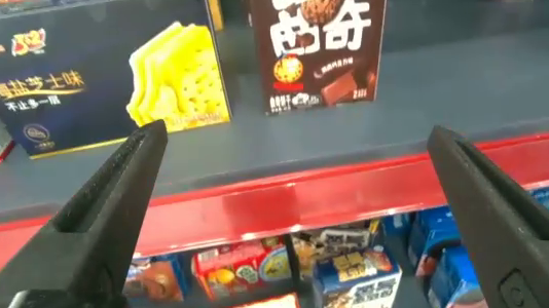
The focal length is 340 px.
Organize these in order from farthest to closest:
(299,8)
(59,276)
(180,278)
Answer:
1. (180,278)
2. (299,8)
3. (59,276)

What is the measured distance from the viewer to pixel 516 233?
0.265 ft

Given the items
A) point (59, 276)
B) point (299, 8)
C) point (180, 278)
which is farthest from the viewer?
point (180, 278)

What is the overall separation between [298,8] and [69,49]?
0.498ft

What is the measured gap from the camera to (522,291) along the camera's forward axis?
0.259ft

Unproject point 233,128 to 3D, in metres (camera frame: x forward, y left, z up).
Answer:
(0.270, 0.032, 0.020)

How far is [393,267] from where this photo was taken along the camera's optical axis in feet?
1.467

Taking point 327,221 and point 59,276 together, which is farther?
point 327,221

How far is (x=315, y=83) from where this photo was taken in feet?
0.865

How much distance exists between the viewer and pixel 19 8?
0.687ft

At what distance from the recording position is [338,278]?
44.1 centimetres

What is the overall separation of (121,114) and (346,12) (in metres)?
0.178

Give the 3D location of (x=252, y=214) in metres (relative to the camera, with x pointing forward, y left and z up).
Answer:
(0.234, 0.015, -0.041)

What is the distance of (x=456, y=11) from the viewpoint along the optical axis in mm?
403

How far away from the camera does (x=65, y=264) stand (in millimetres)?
70

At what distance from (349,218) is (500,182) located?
15.4 cm

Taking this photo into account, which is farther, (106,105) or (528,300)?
(106,105)

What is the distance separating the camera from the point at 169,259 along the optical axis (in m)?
0.525

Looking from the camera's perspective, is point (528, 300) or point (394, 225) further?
point (394, 225)

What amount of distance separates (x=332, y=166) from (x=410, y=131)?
6.6 centimetres

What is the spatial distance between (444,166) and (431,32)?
1.023 ft

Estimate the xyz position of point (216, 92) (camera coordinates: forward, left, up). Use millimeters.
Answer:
(258, 44, 46)

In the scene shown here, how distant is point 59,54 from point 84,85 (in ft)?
0.081
